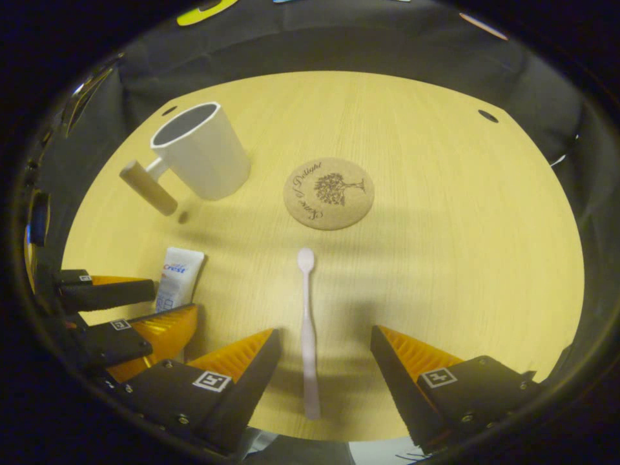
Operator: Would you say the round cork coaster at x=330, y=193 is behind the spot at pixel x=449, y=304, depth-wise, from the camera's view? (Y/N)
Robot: Y
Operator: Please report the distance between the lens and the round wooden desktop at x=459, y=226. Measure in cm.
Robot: 18.9
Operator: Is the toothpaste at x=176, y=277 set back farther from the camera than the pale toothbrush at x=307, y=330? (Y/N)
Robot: Y
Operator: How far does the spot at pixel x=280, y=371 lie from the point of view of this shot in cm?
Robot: 14.9
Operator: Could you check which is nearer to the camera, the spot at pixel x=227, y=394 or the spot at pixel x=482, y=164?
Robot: spot at pixel x=227, y=394
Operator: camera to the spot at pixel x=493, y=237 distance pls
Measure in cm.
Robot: 17.4
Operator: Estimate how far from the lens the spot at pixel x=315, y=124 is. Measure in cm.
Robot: 29.9
